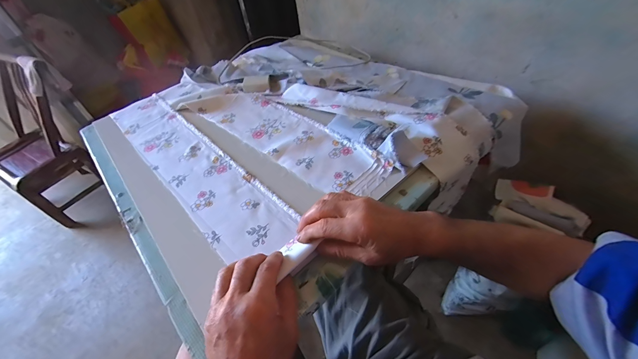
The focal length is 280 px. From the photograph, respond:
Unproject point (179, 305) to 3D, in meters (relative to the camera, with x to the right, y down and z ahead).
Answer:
(-0.167, 0.151, 0.331)

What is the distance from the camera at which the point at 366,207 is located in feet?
1.019

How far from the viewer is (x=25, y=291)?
1.036m

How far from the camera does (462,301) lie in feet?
2.729

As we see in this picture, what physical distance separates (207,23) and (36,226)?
1.352 metres

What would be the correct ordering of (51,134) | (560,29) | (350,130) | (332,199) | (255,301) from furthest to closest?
1. (51,134)
2. (560,29)
3. (350,130)
4. (332,199)
5. (255,301)

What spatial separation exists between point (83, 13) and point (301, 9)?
1.298m

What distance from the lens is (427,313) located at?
0.515m

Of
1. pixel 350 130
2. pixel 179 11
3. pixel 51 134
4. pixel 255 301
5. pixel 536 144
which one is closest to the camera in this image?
pixel 255 301

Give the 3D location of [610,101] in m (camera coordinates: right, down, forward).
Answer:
(0.562, -0.150, 0.531)

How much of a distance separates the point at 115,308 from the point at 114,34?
148.2 cm

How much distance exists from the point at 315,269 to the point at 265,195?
5.57 inches

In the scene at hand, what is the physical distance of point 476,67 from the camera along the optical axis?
689 millimetres

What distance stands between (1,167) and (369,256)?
5.299ft

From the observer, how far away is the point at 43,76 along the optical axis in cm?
103.2

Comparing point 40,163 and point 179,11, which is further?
point 179,11

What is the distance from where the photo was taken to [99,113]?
1.506 metres

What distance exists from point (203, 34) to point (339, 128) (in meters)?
1.563

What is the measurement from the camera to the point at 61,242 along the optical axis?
118.5 centimetres

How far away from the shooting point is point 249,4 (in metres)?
1.817

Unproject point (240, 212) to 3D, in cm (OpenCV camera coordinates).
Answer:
(-11.6, 4.9, 40.6)

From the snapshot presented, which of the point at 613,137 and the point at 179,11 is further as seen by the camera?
the point at 179,11

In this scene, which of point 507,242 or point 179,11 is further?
point 179,11
